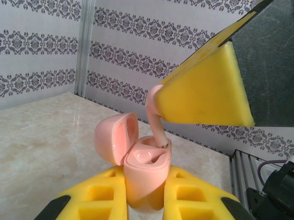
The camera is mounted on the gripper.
[INFO] the charging case seen at <144, 171> depth (from camera): 2.9 inches
[INFO] further back: the lid seen at <115, 137> or the surface at <258, 205>: the surface at <258, 205>
[INFO] the surface at <103, 31> camera depth: 29.6 inches
[INFO] the surface at <193, 166> depth value: 20.6 inches
[INFO] more distant: the surface at <222, 85> or the surface at <87, 150>: the surface at <87, 150>
